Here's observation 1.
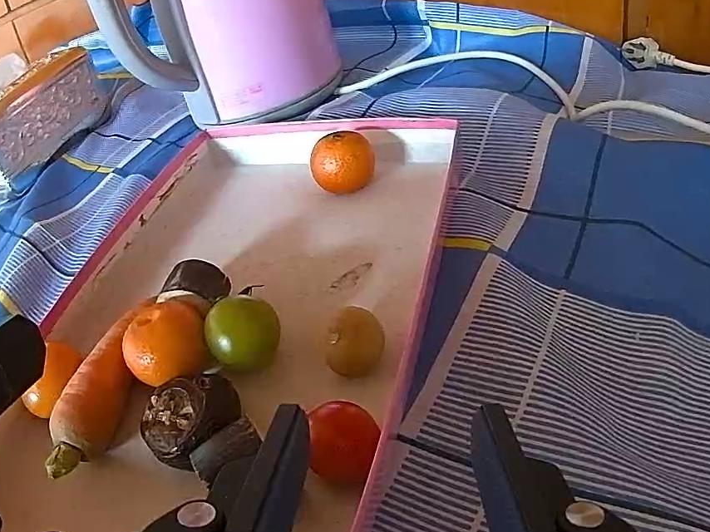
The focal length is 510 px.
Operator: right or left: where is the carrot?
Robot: left
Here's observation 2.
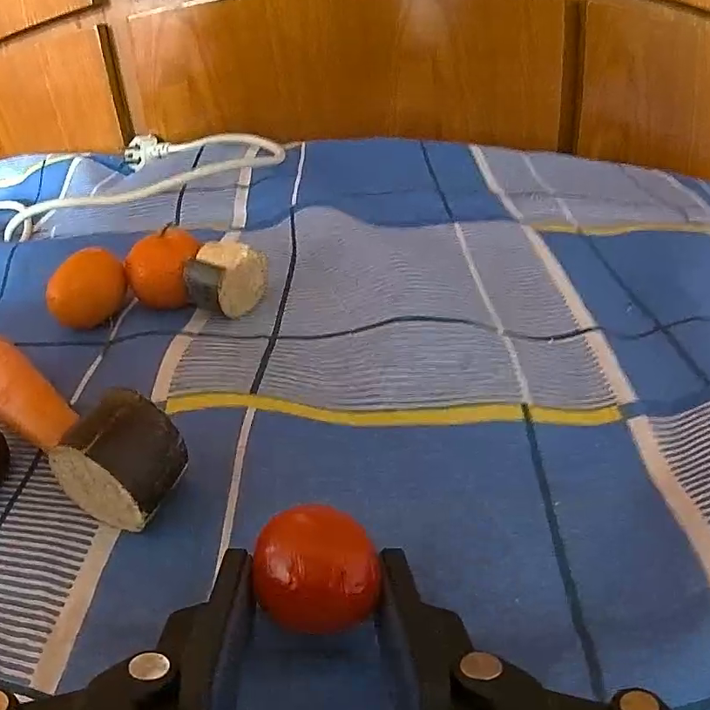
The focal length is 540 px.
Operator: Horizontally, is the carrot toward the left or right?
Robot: left
